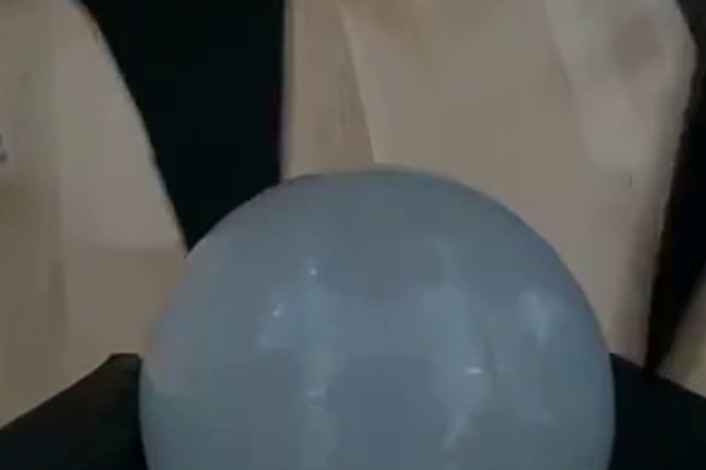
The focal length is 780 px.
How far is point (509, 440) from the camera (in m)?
0.08
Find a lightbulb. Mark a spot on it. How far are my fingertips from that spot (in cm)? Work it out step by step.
Where the fingertips would meet: at (366, 390), depth ≈ 11.0 cm
Lightbulb: at (375, 380), depth ≈ 7.9 cm
Ahead = object depth - fingertip depth = 7.9 - 11.0 = -3.1 cm
Right of the fingertips ≈ -0.2 cm
Down from the fingertips ≈ -0.6 cm
Distance = √(ahead² + right² + down²) = √((-3.1)² + (-0.2)² + (-0.6)²) = 3.2 cm
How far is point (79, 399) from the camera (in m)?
0.09
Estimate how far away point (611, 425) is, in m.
0.09
